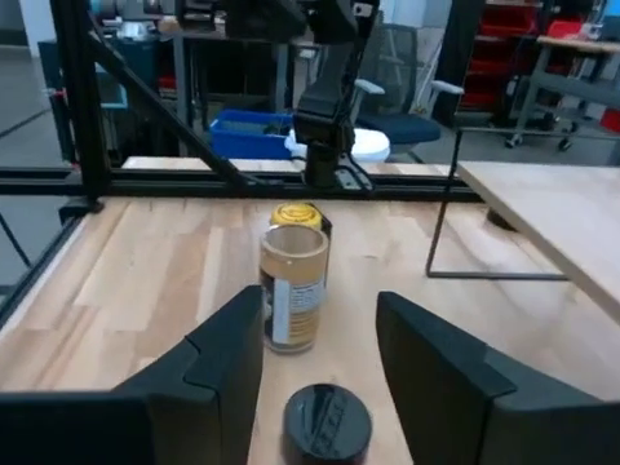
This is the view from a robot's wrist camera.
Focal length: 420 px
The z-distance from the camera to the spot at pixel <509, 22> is 155.8 inches.
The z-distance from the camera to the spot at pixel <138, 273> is 19.0 inches.
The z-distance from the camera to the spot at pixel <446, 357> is 2.8 inches.
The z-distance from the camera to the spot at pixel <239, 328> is 3.1 inches.
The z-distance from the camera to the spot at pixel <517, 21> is 155.0 inches.
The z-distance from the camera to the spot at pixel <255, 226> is 23.7 inches.
